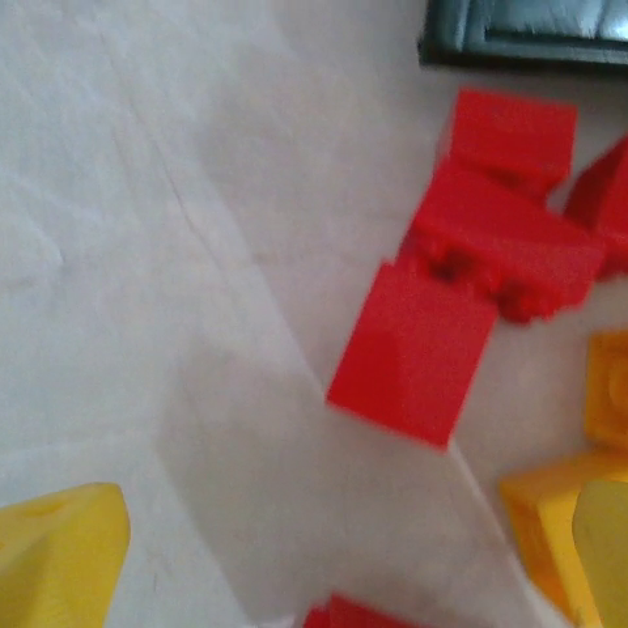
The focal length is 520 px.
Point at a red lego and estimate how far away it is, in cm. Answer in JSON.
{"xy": [412, 353], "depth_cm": 12.5}
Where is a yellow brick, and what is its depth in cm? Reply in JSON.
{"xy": [540, 496], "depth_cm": 13.1}
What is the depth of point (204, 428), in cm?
15.2
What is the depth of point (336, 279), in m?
0.158
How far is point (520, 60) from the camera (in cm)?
13.7
